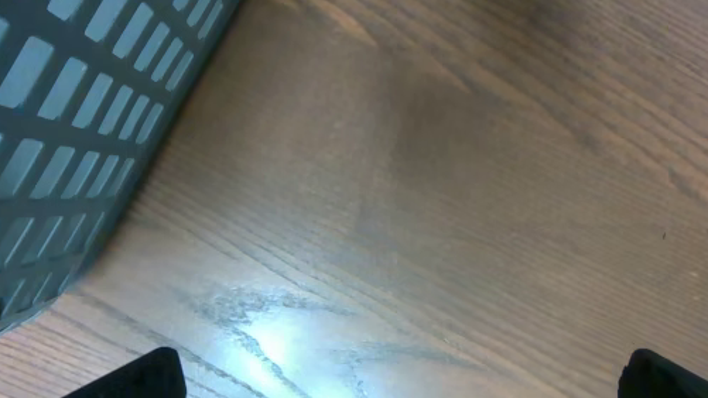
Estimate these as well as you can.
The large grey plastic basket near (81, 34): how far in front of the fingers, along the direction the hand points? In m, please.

Something like 0.118 m.

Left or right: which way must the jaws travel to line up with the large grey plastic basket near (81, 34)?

It's left for the large grey plastic basket near (81, 34).

